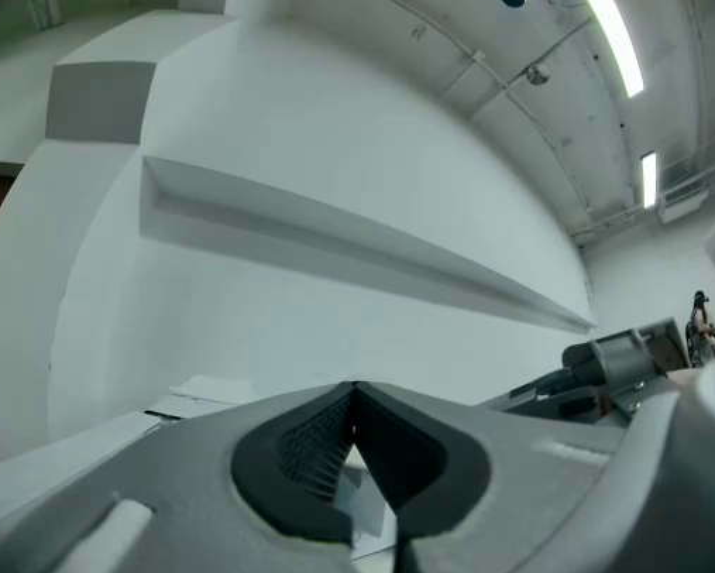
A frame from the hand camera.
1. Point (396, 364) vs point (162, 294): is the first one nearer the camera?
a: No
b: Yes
a
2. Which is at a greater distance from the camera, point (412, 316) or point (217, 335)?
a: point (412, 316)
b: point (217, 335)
a
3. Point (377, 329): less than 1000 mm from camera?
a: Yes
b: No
a
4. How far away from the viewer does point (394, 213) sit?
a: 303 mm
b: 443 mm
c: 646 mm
c
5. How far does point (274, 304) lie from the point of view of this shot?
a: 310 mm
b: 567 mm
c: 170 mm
b
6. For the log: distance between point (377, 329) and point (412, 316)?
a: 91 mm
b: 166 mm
b
